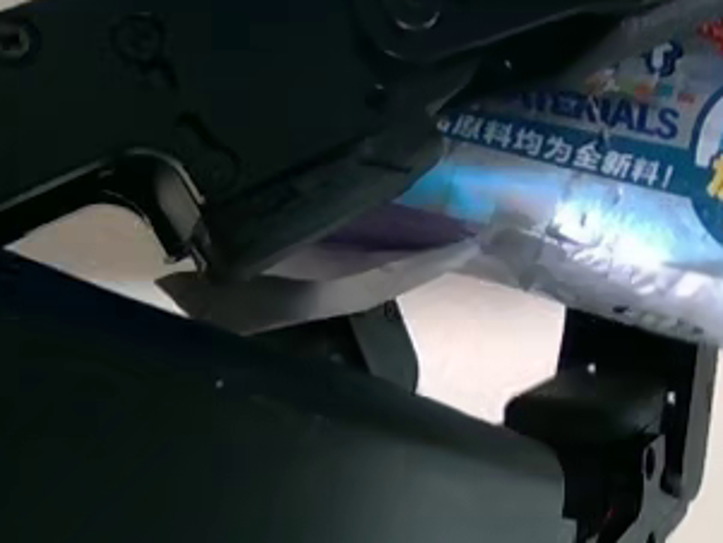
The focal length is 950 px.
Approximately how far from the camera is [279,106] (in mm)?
81

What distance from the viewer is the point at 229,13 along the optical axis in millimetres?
81

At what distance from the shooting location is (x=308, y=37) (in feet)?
0.271

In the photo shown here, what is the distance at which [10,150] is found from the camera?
0.075 metres
